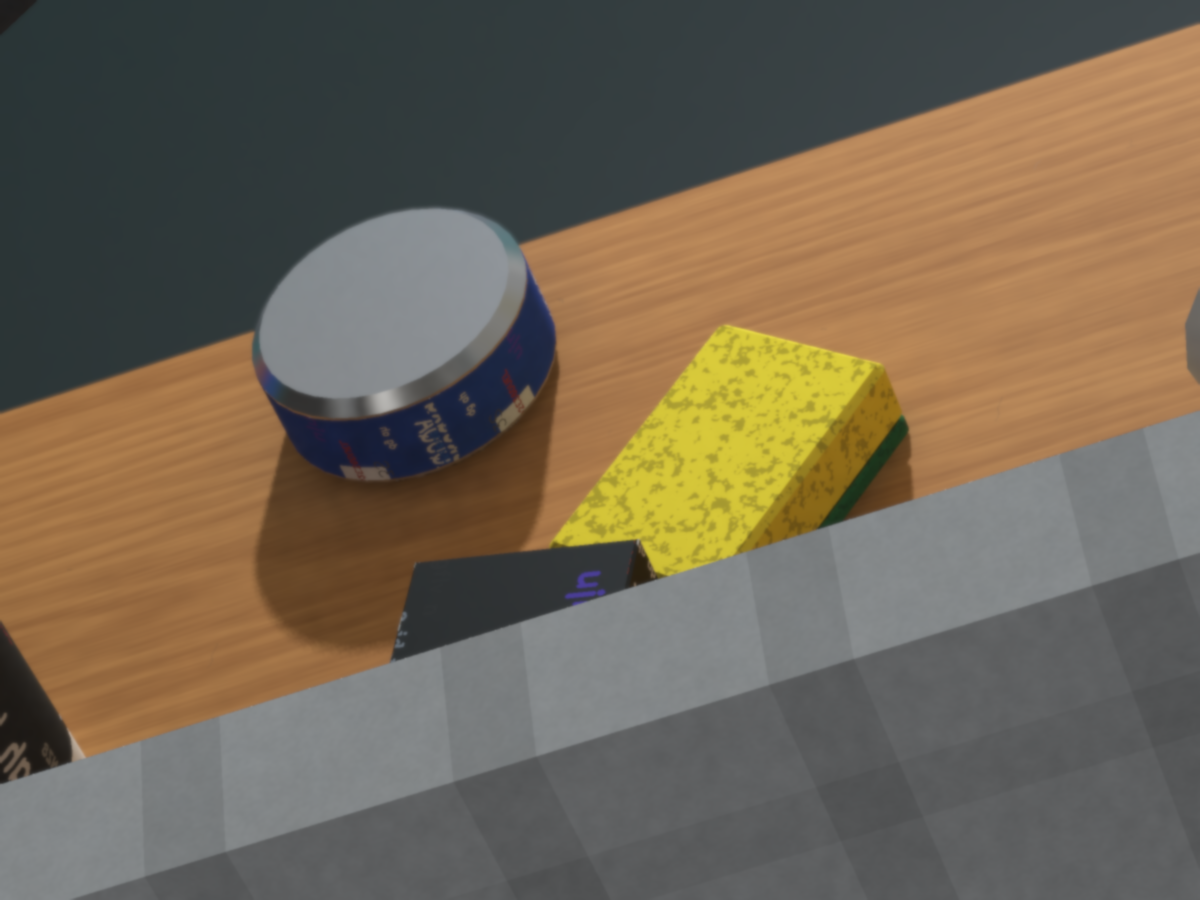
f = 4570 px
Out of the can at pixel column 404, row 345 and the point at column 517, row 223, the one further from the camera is the point at column 517, row 223.
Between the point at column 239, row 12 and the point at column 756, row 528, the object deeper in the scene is the point at column 239, row 12.
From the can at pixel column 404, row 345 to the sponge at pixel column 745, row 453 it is 12 cm.
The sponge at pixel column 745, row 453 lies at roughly 124 cm from the camera.
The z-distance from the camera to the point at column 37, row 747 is 124 cm.
